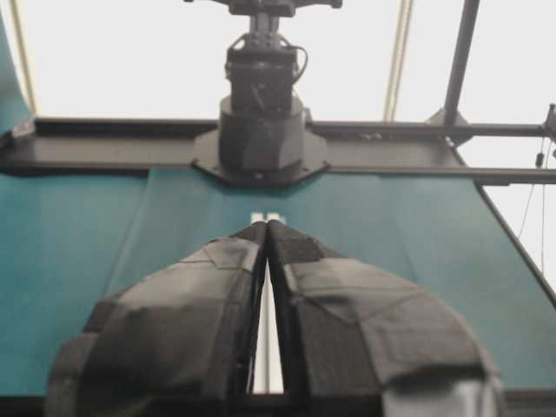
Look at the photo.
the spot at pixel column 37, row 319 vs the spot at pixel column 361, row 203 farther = spot at pixel column 361, row 203
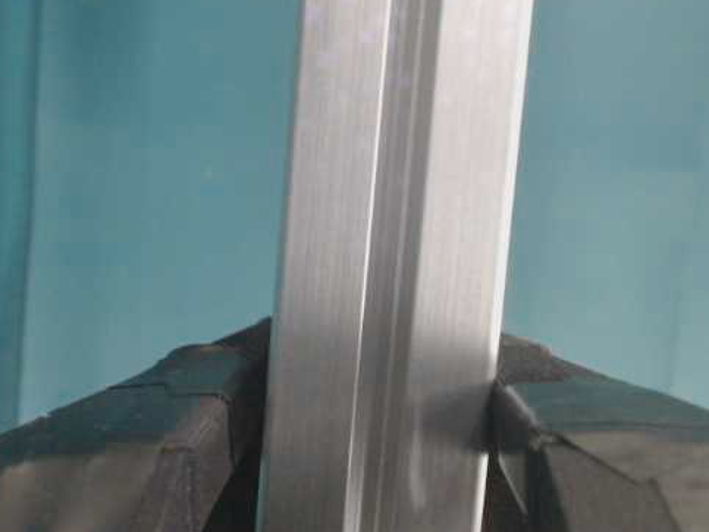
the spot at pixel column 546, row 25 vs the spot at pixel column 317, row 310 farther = spot at pixel column 546, row 25
